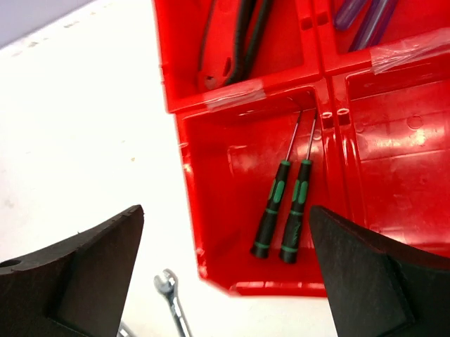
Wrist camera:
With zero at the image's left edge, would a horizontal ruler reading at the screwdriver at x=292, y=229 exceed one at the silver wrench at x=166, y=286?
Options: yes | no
yes
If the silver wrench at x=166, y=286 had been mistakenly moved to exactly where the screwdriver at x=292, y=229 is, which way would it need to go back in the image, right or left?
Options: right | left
left
